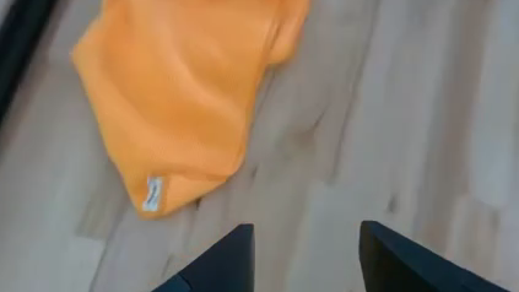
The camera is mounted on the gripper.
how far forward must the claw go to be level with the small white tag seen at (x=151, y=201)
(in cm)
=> 15.8
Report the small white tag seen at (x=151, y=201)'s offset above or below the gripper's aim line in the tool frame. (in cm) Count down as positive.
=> 6.0
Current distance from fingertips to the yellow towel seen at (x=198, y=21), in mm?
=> 245
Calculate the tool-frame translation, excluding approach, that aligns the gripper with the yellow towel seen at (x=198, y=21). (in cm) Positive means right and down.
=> (-6.5, -6.0)
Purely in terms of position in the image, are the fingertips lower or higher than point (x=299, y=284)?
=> higher
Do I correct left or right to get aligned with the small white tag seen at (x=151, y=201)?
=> left
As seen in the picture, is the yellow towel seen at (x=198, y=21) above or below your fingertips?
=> above
